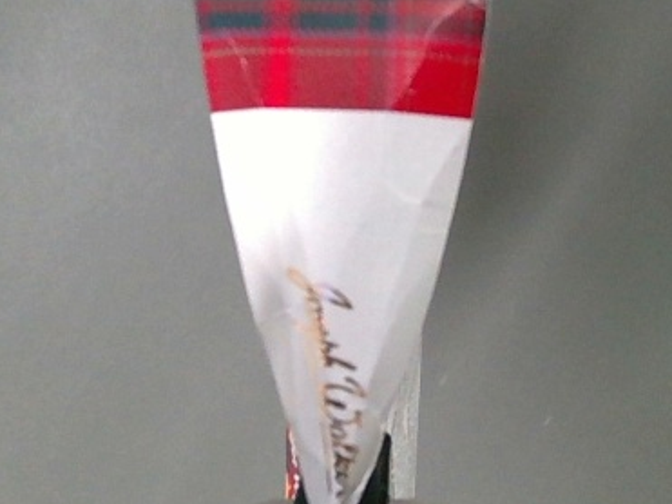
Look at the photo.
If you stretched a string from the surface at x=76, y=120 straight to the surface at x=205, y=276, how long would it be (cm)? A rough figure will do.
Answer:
14
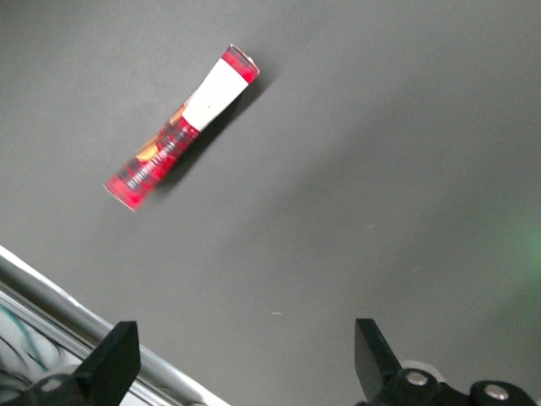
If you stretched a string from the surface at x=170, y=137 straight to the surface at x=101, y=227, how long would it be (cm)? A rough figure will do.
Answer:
20
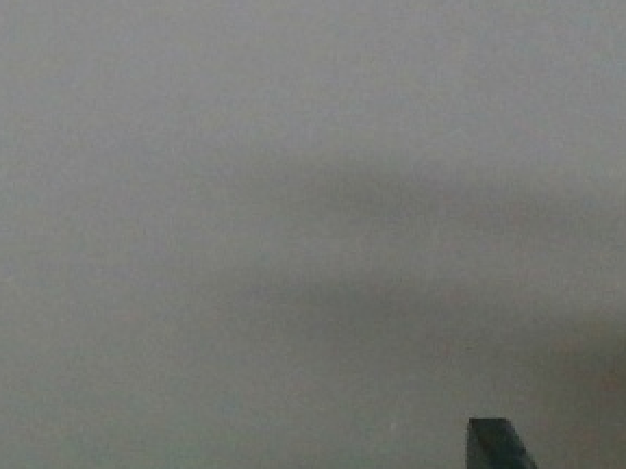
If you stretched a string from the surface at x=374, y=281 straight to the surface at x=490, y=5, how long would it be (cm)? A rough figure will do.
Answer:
21
